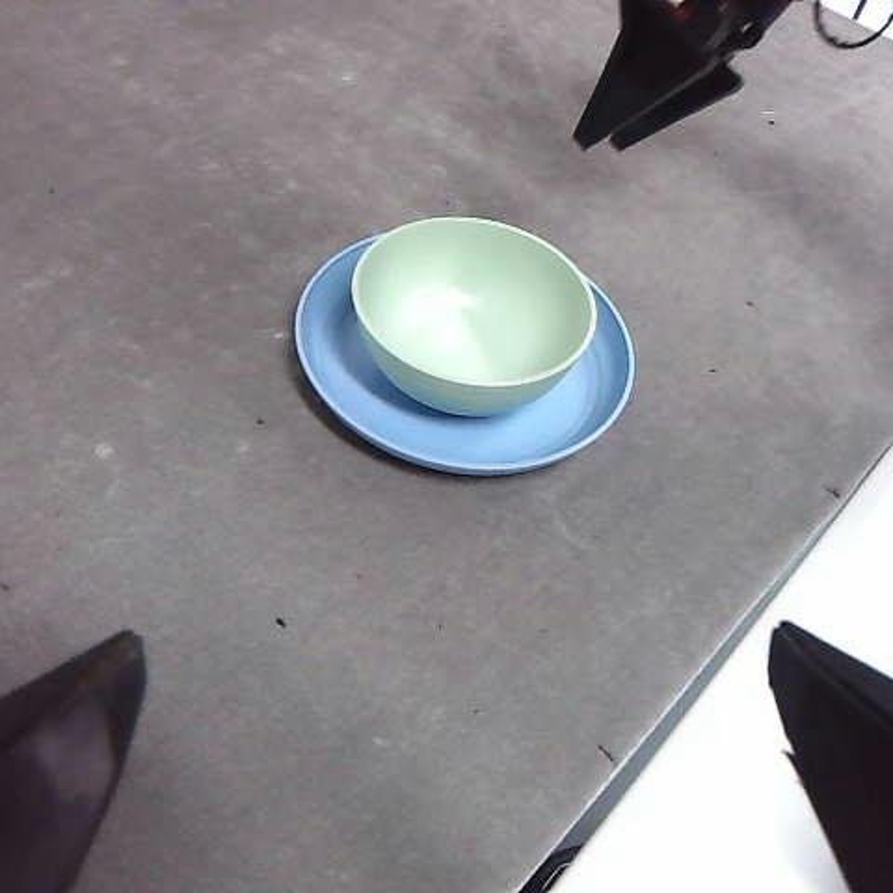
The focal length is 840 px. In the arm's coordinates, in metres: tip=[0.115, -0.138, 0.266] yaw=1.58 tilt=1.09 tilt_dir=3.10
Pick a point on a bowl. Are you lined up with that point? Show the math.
Bowl: pixel (473, 313)
Where the gripper would land if lowered vertically: below the picture
Error right in the picture ≈ 0.029 m
Error up in the picture ≈ 0.353 m
Picture right, in the arm's axes = (cos(yaw), sin(yaw)) = (cos(1.58), sin(1.58)) = (-0.009, 1.000)
Picture up, in the arm's axes = (-sin(yaw), cos(yaw)) = (-1.000, -0.009)
Move = error right × picture right + error up × picture up = 0.029 × (-0.009, 1.000) + 0.353 × (-1.000, -0.009) = (-0.353, 0.026) m
Target = tip + move = (0.115, -0.138) + (-0.353, 0.026) = (-0.238, -0.112) m
Distance to move = √((-0.353)² + 0.026²) = 0.354 m
Lined up (within 0.02 m)? 0.354 ≥ 0.02, so no
